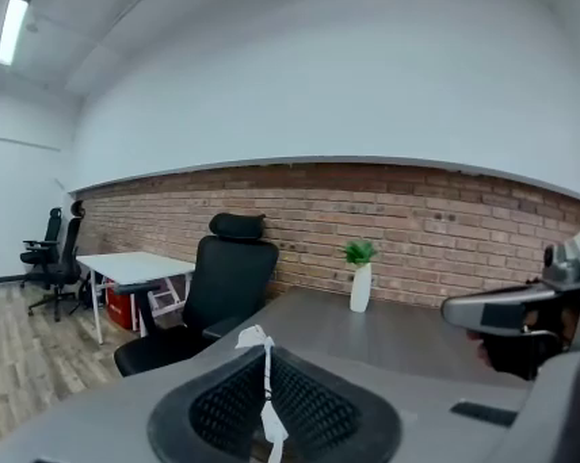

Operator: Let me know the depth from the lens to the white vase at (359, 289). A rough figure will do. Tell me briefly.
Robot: Estimated at 32 inches.
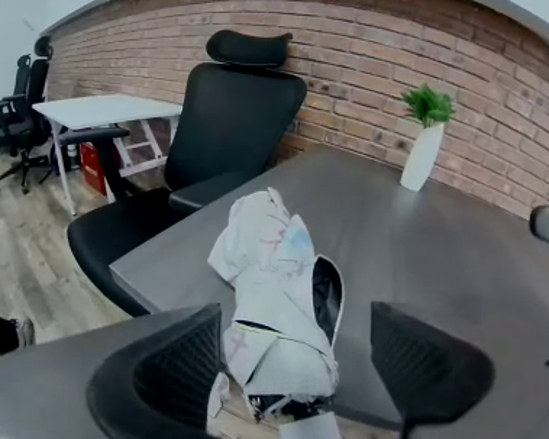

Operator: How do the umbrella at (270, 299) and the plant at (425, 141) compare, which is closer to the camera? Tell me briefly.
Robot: That's the umbrella.
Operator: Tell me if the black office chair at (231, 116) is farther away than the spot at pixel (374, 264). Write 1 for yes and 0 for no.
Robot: 1
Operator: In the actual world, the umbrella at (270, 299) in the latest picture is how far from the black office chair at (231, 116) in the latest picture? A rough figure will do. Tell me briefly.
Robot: About 30 inches.
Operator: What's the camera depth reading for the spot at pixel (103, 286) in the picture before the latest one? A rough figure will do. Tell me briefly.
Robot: Roughly 48 inches.
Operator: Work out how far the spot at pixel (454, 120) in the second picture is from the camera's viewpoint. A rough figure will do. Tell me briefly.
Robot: 23 inches or so.
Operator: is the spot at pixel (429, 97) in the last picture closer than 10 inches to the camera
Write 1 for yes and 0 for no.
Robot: 0
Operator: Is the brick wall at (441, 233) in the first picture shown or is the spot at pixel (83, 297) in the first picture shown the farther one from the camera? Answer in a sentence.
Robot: The spot at pixel (83, 297) in the first picture shown is farther.
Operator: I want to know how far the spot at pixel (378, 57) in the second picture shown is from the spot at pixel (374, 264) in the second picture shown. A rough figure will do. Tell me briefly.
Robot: Just about 30 inches.
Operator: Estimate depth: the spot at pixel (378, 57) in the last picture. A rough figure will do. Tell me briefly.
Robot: About 24 inches from the camera.
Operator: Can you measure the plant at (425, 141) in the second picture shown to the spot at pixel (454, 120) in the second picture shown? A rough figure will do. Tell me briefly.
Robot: Straight line: 11 inches.
